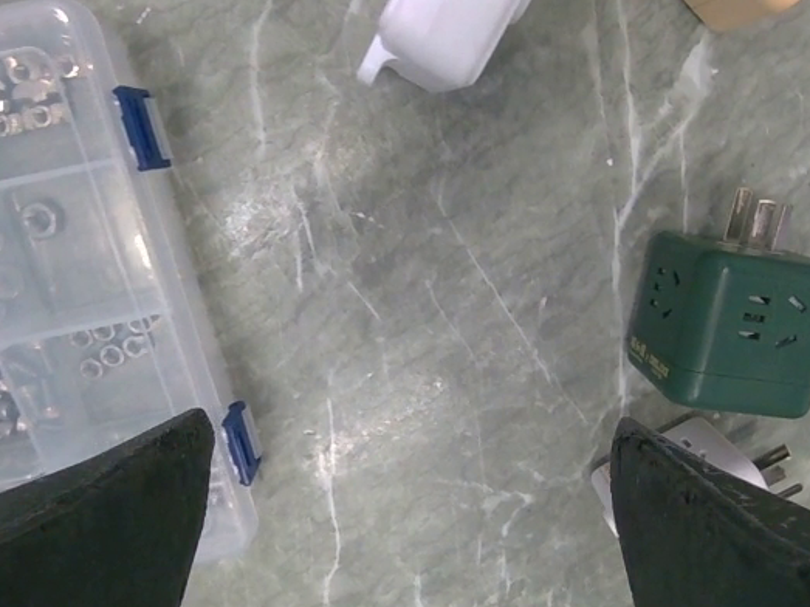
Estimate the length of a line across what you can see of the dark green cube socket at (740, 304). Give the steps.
True size ≈ 5.9 cm
Edge pixels: (717, 410), (753, 247)
Size in pixels = sqrt((753 - 717)^2 + (410 - 247)^2) = 167 px
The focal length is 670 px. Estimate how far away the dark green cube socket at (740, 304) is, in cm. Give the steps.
Distance from the camera = focal length * true size / size in pixels = 670 * 5.9 / 167 = 23.7 cm
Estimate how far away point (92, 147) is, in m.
0.213
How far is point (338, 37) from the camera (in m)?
0.247
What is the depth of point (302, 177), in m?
0.262
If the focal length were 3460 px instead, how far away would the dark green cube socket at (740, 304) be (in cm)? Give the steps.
Distance from the camera = focal length * true size / size in pixels = 3460 * 5.9 / 167 = 122.2 cm
